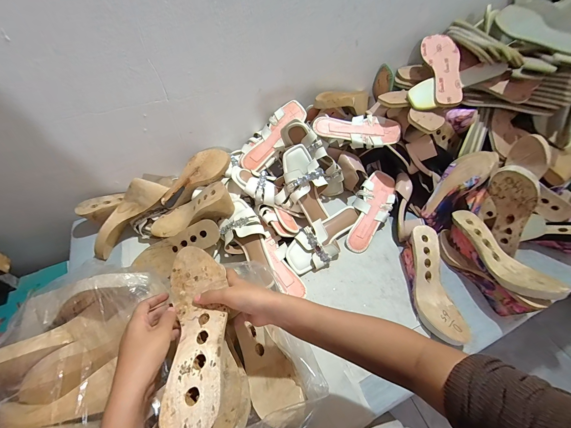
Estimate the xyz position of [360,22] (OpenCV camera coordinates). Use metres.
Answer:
(0.185, -0.472, 0.615)

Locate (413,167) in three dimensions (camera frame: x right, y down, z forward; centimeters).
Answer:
(34.2, -12.3, 66.5)

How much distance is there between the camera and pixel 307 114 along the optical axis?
692 mm

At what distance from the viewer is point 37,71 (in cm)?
44.8

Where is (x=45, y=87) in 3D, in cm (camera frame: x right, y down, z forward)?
(-45.1, -23.9, 46.9)

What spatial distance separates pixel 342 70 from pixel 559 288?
0.686 metres

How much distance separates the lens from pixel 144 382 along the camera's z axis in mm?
265

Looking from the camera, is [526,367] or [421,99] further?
[526,367]

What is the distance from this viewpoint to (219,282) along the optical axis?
378mm

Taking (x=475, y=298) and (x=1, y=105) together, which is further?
(x=475, y=298)

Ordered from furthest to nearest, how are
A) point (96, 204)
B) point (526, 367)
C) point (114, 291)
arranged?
point (526, 367) → point (96, 204) → point (114, 291)

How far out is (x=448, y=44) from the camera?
0.663 m

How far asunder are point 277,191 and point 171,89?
13.36 inches

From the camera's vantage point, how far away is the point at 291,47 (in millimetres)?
600

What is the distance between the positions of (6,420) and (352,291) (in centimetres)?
58.2

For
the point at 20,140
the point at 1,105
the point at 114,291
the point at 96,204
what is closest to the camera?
the point at 114,291

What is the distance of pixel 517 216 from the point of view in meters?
0.576

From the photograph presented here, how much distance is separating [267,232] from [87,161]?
0.468 meters

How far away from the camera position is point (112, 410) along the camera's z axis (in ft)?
0.790

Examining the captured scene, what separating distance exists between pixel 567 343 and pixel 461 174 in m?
1.173

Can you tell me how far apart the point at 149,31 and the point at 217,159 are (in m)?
0.277

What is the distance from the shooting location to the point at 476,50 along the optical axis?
0.618 meters

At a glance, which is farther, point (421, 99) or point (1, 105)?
point (421, 99)
